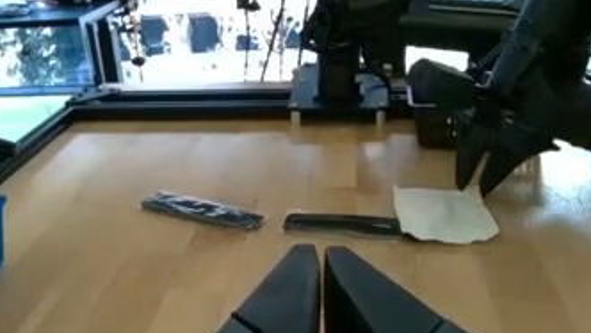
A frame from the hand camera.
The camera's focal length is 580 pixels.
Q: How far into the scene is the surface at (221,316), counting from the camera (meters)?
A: 0.401 m from the camera.
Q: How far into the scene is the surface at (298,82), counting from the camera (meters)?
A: 0.790 m from the camera.
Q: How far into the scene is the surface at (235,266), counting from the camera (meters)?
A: 0.455 m from the camera.
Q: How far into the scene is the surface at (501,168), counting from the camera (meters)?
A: 0.524 m from the camera.
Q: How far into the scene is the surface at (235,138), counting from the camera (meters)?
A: 0.701 m from the camera.
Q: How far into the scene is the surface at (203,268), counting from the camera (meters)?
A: 0.453 m from the camera.
